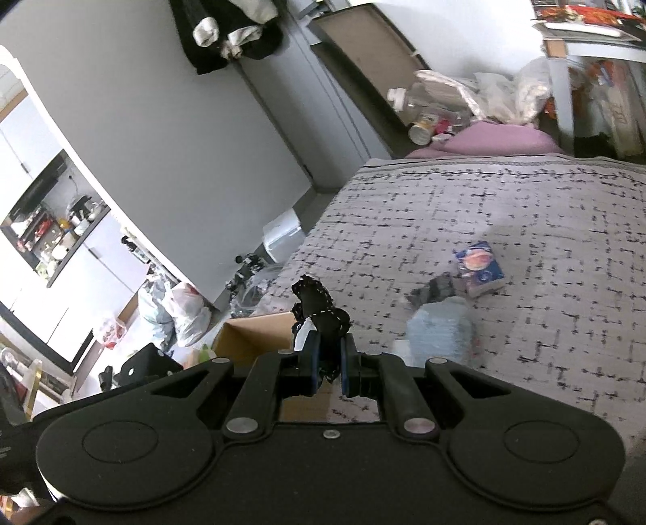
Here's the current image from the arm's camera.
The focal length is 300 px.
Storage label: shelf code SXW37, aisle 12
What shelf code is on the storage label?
Shelf code SXW37
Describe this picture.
A black gripper is held in front of a bed with a patterned cover and a few small items on it, with a grey wall and a doorway to another room on the left.
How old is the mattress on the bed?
The photo doesn't show how old the mattress is, so I can't tell.
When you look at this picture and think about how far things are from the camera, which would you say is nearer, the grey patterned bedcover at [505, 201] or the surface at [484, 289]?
surface at [484, 289]
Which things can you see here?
There is a bed with a patterned cover, a pink pillow, a light-blue cloth, a cardboard box, plastic bags, clear bottles and a black gripper.
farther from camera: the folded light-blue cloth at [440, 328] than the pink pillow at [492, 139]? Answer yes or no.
No.
